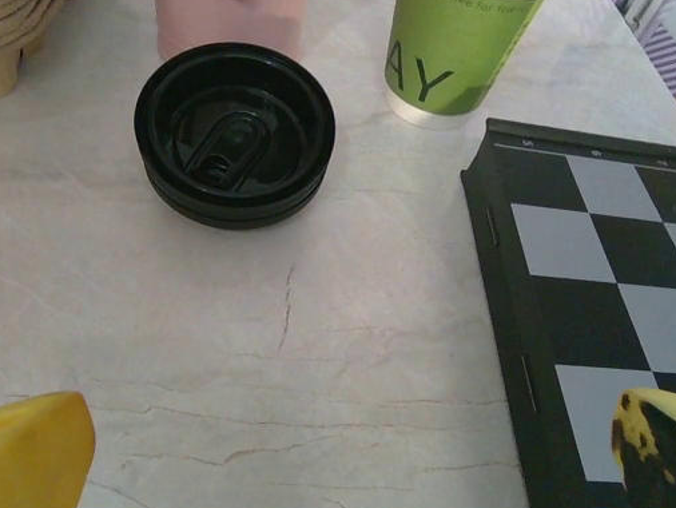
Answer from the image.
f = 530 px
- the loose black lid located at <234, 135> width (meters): 0.09
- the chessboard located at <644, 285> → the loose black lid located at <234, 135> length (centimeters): 20
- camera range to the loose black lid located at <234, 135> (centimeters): 26
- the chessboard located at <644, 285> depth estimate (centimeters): 23
